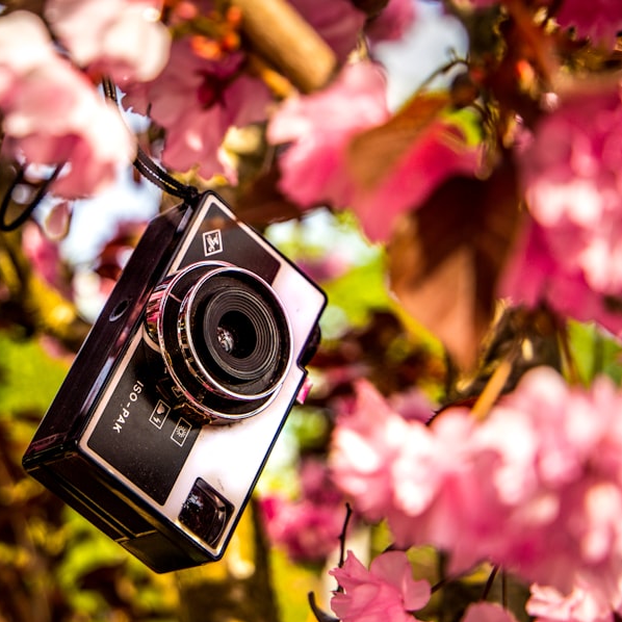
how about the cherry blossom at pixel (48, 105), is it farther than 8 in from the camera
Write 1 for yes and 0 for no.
1
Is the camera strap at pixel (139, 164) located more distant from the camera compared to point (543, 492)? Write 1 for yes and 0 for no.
1
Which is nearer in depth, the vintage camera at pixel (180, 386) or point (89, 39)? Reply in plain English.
Going with point (89, 39).
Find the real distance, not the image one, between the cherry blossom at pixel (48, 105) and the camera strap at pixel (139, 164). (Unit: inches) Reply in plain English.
~4 in
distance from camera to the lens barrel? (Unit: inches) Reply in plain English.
Somewhere near 17 in.
